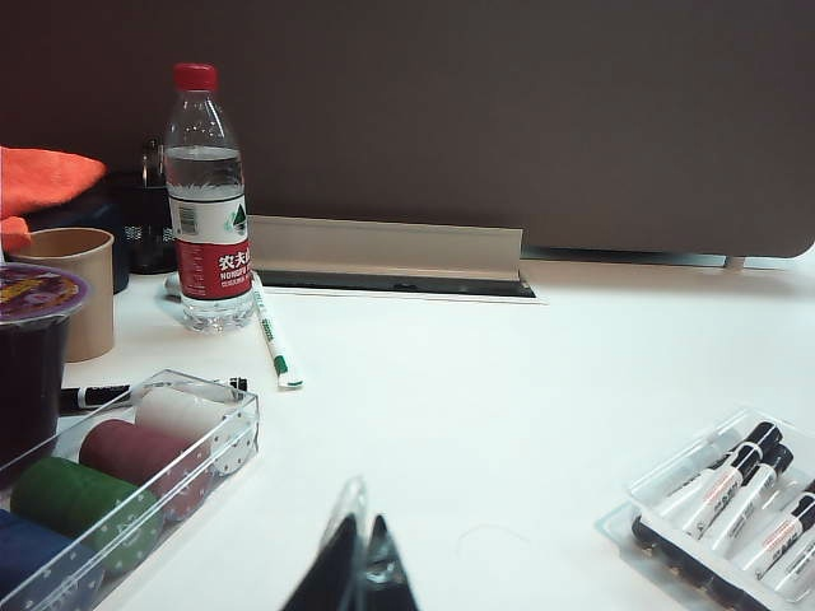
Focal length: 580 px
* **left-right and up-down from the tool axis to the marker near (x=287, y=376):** Left: 9.7 cm / down: 19.0 cm.
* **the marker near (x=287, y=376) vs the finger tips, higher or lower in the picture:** Higher.
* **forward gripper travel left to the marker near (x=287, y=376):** 30.8 cm.
